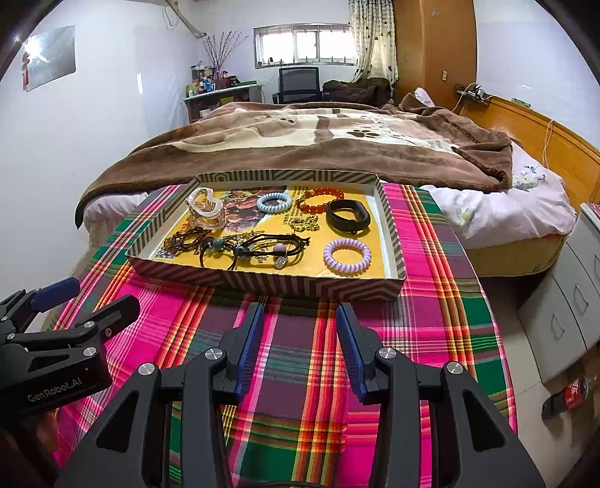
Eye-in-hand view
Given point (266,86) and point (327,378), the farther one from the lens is point (266,86).
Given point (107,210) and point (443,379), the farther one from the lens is point (107,210).
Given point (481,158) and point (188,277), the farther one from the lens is point (481,158).
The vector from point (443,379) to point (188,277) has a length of 9.6 in.
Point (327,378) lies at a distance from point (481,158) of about 40.0 in.
